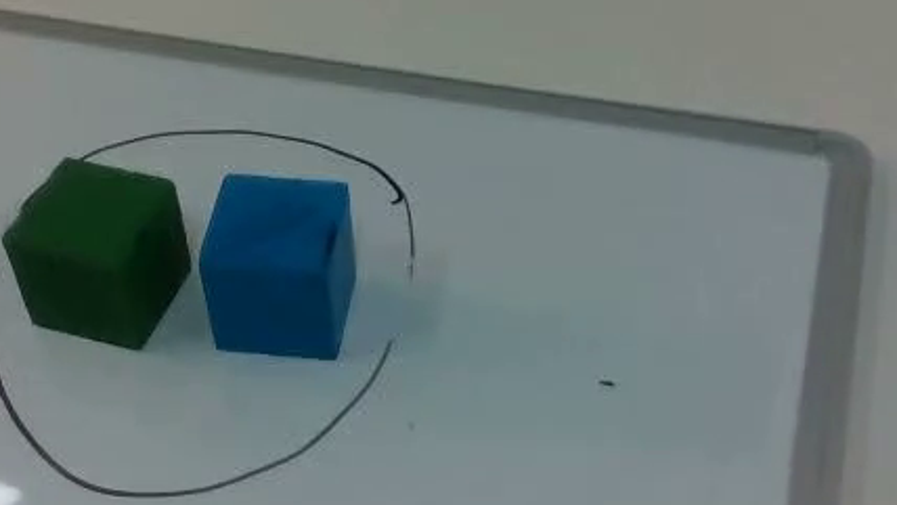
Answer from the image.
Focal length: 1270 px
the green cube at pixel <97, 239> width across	7.3cm.
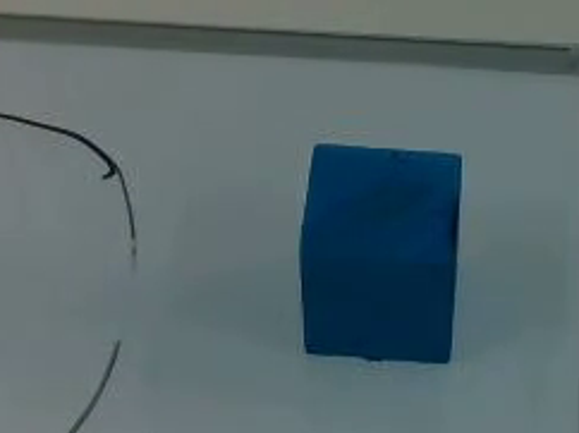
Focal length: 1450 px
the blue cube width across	4.7cm.
